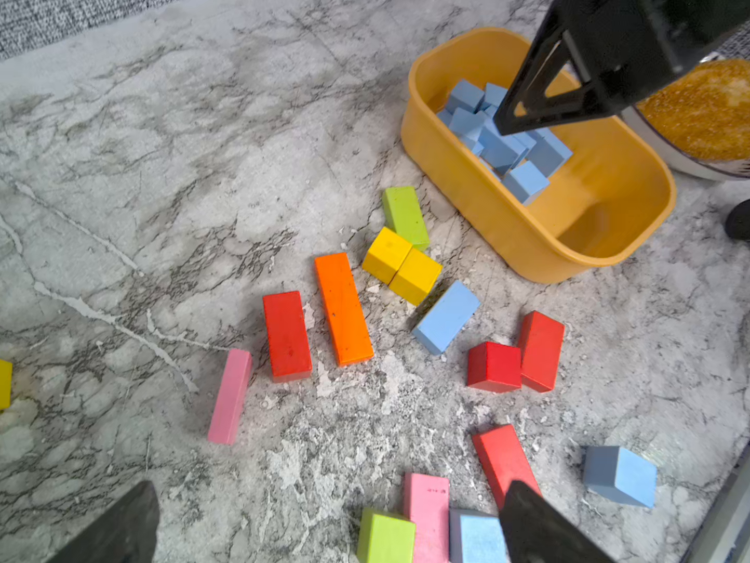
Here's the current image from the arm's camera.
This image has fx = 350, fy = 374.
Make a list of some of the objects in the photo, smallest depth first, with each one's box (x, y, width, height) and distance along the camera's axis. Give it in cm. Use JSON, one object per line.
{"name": "pink block", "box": [208, 349, 44, 96], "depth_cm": 23.9}
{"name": "blue block", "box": [584, 446, 74, 62], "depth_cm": 24.6}
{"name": "red block", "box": [263, 291, 49, 92], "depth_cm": 24.8}
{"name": "red block", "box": [467, 342, 54, 51], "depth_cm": 26.2}
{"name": "orange block", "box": [315, 253, 59, 113], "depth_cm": 27.0}
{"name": "yellow block", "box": [390, 248, 53, 57], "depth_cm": 28.1}
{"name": "yellow block", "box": [362, 227, 50, 57], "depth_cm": 28.5}
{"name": "blue block", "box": [412, 281, 68, 74], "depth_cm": 28.8}
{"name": "red block", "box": [518, 311, 47, 81], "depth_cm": 29.1}
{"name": "green block", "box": [383, 187, 47, 64], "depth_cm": 31.7}
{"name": "blue block", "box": [502, 161, 47, 45], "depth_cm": 32.8}
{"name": "yellow plastic bin", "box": [401, 28, 275, 256], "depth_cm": 34.5}
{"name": "blue block", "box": [527, 128, 45, 49], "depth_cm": 34.9}

